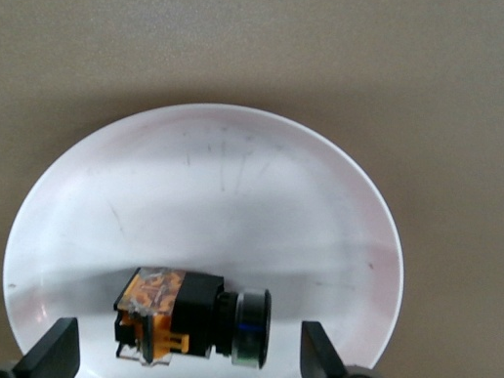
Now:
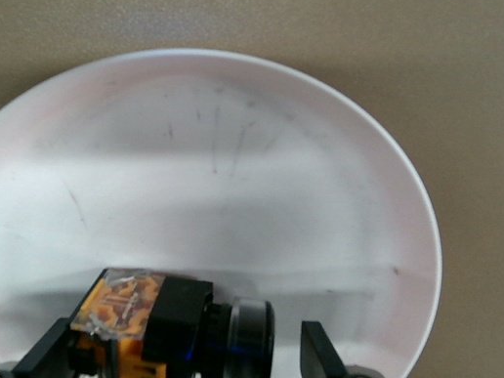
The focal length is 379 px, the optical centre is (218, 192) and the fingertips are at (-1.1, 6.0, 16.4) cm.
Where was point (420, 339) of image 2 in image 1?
[391, 321]
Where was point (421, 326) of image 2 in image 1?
[391, 310]
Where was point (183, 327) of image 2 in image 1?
[200, 307]
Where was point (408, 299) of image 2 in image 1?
[380, 287]
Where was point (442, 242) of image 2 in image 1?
[402, 242]
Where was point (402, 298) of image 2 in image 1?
[375, 286]
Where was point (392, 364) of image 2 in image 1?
[370, 341]
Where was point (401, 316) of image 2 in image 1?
[375, 301]
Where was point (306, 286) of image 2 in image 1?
[297, 277]
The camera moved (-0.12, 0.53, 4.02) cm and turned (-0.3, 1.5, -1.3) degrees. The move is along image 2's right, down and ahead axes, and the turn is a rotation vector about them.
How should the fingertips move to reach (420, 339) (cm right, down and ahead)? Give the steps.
Same point in image 1: (391, 321)
Lens distortion: small
With the camera's turn undone = (391, 321) rotated by (0.3, -1.5, 1.3) degrees = (376, 321)
Shift in x = 376 - 420 = -44 px
Pixels from centre = 376 - 218 = 158 px
Depth = (focal length · move right - pixels from centre · move ahead) / shift = (379 · (-0.12) - 158 · 4.02) / (-44) = (-45.48 - 635.16) / (-44) = -680.64 / (-44) = 15.5 cm
Right of the camera ≈ 8.4 cm
Down from the camera ≈ 6.1 cm
From the fingertips = (right, down, depth) - fingertips = (8.4, 6.1, 15.5) - (-1.1, 6.0, 16.4) = (9.5, 0.1, -0.9) cm
Would the fingertips close on that exact spot? no
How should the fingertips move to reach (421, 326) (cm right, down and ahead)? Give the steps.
Same point in image 1: (391, 310)
Lens distortion: small
With the camera's turn undone = (391, 310) rotated by (0.3, -1.5, 1.3) degrees = (376, 310)
Shift in x = 376 - 421 = -45 px
Pixels from centre = 376 - 218 = 158 px
Depth = (focal length · move right - pixels from centre · move ahead) / shift = (379 · (-0.12) - 158 · 4.02) / (-45) = (-45.48 - 635.16) / (-45) = -680.64 / (-45) = 15.1 cm
Right of the camera = (x - centre x) · depth / focal length = (421 - 218) · 15.1 / 379 = 8.1 cm
Down from the camera = (y - centre y) · depth / focal length = (326 - 192) · 15.1 / 379 = 5.3 cm
From the fingertips = (right, down, depth) - fingertips = (8.1, 5.3, 15.1) - (-1.1, 6.0, 16.4) = (9.2, -0.7, -1.3) cm
Would the fingertips close on that exact spot? no
